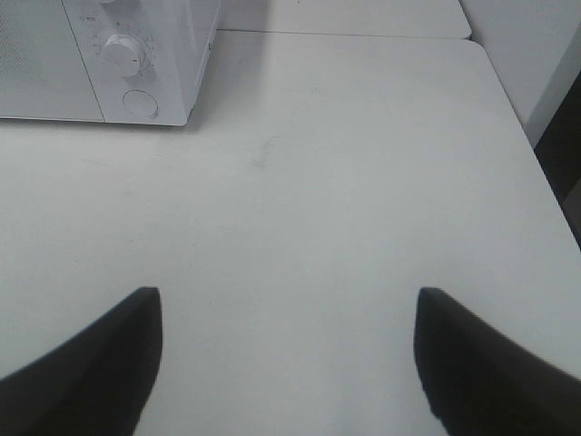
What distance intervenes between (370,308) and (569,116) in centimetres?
41.8

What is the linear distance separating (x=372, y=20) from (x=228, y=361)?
57.2cm

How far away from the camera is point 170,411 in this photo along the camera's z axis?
336 mm

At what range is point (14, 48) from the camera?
45.3 centimetres

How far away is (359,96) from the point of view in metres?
0.588

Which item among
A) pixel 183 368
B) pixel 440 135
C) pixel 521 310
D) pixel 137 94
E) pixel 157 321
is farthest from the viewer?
pixel 440 135

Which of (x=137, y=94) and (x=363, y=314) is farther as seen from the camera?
(x=137, y=94)

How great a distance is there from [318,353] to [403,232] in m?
0.151

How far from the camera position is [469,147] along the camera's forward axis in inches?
20.83

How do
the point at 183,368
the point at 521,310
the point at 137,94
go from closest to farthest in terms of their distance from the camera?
the point at 183,368 < the point at 521,310 < the point at 137,94

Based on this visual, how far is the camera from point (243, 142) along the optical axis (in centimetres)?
52.5

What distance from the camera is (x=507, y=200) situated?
0.477 meters

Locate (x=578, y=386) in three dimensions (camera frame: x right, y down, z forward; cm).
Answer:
(4.9, 3.1, 7.7)

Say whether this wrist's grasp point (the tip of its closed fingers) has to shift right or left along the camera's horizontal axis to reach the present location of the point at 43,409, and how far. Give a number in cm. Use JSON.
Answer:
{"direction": "left", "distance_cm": 3.5}

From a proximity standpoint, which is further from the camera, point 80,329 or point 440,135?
point 440,135

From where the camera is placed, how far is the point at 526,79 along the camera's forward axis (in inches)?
23.50

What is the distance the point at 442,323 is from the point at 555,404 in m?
0.035

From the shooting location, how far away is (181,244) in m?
0.430

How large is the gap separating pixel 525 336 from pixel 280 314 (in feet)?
0.664

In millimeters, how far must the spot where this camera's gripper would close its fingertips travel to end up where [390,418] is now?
259

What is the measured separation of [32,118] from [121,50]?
0.169 m

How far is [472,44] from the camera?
0.678m

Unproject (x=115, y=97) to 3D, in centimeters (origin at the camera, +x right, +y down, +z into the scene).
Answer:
(-18.8, -11.1, 49.1)

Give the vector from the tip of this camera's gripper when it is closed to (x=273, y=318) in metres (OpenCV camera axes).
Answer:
(-0.015, 0.068, 0.262)

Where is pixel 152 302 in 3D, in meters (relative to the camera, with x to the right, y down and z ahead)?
(-0.033, 0.024, 0.110)

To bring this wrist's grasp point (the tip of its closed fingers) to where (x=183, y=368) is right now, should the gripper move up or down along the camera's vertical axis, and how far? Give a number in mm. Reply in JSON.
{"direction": "down", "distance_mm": 99}

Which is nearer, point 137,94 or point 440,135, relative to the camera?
point 137,94
